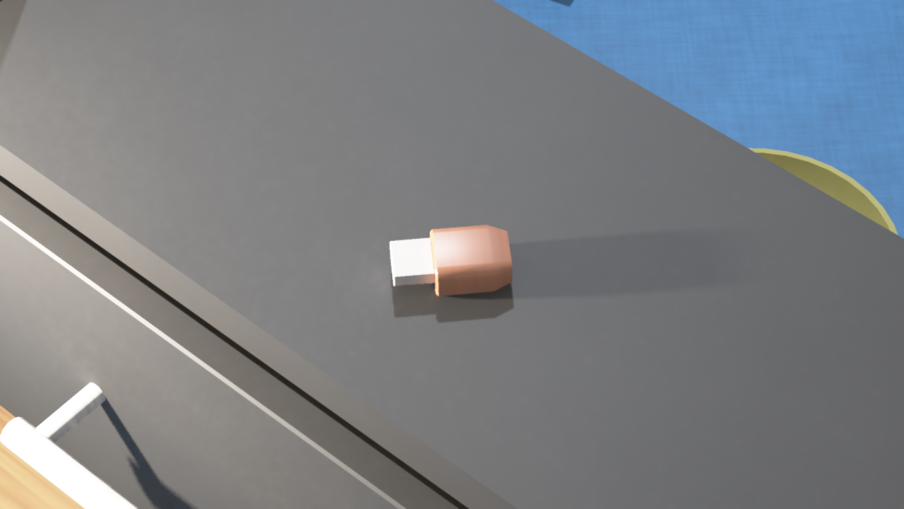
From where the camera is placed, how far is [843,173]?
110.9 centimetres

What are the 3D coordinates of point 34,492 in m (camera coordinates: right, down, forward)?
(-0.188, 0.107, 1.013)

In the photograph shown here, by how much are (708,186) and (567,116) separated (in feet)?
0.178

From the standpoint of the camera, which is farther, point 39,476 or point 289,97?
point 39,476

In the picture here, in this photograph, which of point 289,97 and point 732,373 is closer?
point 732,373

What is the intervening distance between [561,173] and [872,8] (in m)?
0.562

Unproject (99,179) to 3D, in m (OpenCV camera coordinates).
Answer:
(-0.113, -0.024, 0.724)

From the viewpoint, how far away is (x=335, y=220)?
2.333 ft

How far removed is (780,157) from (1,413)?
1.306 ft

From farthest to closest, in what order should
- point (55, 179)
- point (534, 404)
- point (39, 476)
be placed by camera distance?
1. point (39, 476)
2. point (55, 179)
3. point (534, 404)

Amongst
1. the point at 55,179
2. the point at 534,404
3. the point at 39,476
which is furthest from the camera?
the point at 39,476

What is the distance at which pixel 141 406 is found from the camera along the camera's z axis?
2.479 ft

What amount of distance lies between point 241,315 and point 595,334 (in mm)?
108

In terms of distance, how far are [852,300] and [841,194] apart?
0.431m

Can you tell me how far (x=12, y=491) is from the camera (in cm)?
101.4

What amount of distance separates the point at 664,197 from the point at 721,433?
93 mm

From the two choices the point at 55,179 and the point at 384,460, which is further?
the point at 55,179

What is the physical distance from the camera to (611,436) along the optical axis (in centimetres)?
65.5

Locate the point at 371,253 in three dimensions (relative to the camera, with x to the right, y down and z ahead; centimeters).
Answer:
(-2.5, 0.0, 70.2)

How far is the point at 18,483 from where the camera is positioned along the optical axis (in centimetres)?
101.6

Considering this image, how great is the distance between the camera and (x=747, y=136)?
1.176 m

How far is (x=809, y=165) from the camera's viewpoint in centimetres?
111.5

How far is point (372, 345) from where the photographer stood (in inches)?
26.71
